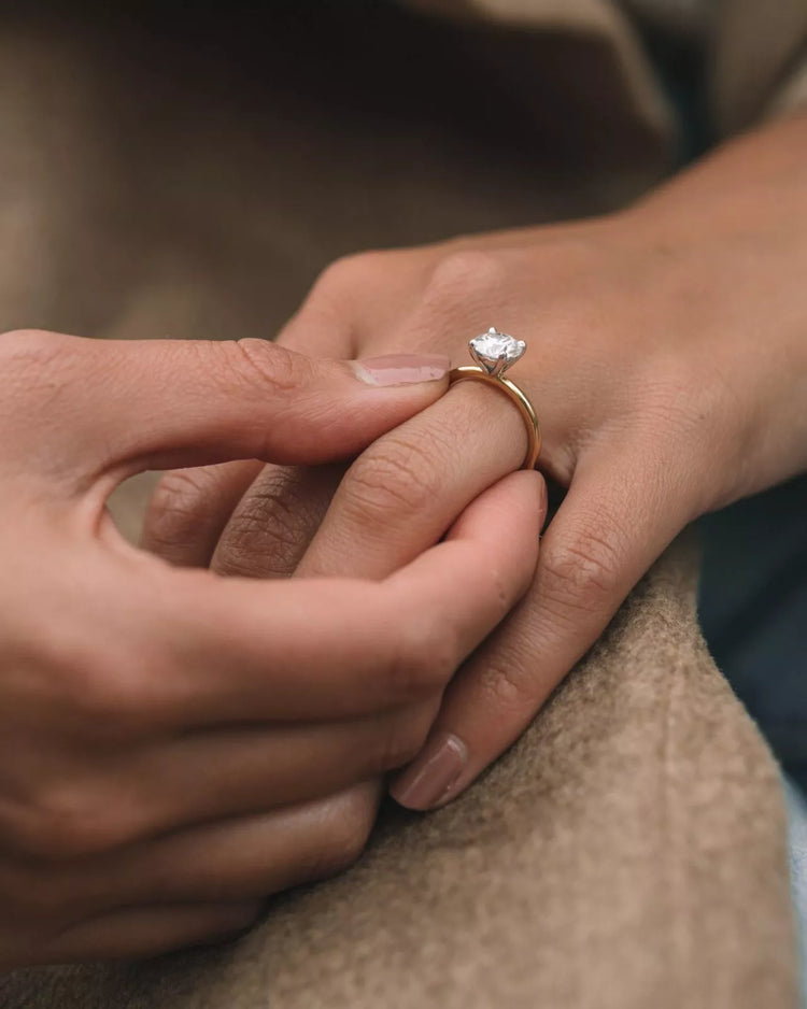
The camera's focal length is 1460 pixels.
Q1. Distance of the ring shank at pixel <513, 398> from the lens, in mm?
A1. 217 millimeters.

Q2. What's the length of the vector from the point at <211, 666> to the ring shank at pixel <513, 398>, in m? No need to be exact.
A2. 0.07 meters.

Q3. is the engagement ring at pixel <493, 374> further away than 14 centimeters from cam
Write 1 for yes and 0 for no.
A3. 1

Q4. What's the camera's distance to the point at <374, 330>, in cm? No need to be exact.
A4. 24 centimeters.

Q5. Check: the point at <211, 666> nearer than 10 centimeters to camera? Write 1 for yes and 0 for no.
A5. 0

